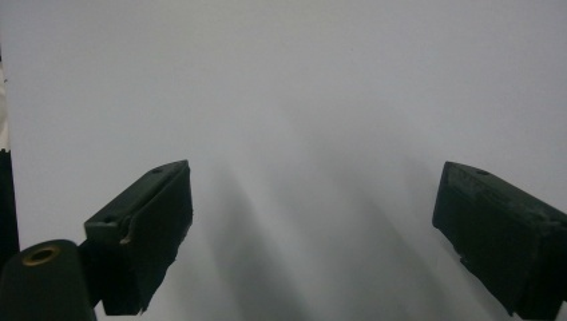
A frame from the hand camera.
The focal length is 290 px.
In terms of depth, which comes first from the camera: the spot at [468, 229] or the spot at [333, 270]? -> The spot at [468, 229].
Of the two, the spot at [526, 198] and the spot at [201, 181], which one is farther back? -> The spot at [201, 181].
Guess how far the spot at [423, 249] is from the lens. -> 11.2 centimeters.
How much distance lies between the spot at [468, 229] and the spot at [145, 221], point to point? -> 8.3 centimeters.
camera to the spot at [253, 199] distance pls -> 12.9 centimeters.
what is distance of the spot at [145, 221] to the camera -> 6.6 centimeters.
